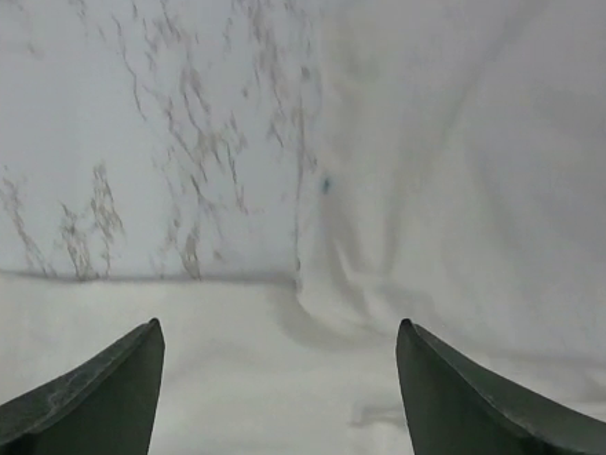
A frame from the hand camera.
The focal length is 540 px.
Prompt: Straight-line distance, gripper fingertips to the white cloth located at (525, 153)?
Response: Approximately 13.1 cm.

